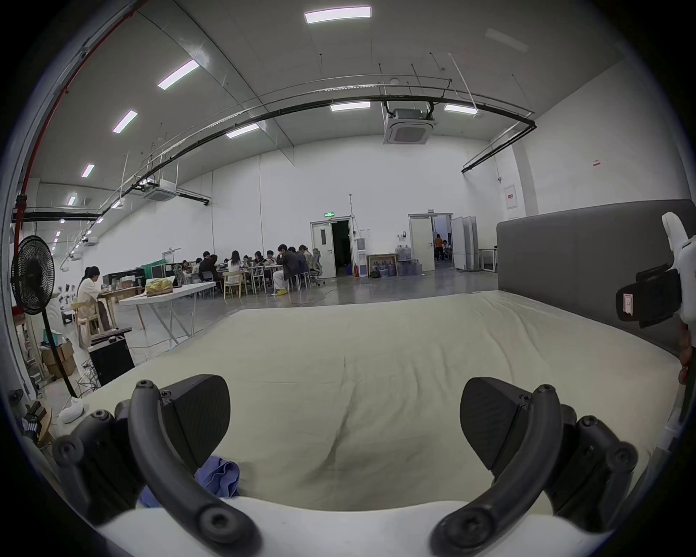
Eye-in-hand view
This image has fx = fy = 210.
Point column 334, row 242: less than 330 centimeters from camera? no
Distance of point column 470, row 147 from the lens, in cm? 635 centimeters
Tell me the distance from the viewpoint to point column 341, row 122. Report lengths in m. 5.67 meters
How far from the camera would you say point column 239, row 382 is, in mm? 510 millimeters
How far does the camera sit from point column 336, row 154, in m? 6.80 meters
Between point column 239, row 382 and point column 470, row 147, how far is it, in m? 9.82 meters
